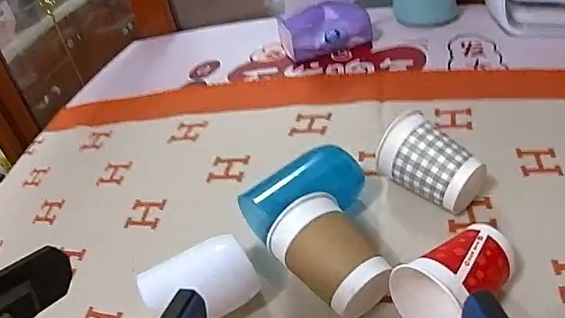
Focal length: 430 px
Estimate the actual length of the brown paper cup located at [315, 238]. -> 10.0 cm.
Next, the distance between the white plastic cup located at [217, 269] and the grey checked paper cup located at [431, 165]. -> 19.9 cm.
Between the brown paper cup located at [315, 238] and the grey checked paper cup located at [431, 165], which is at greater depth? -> The grey checked paper cup.
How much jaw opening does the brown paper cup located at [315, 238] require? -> 5.8 cm.
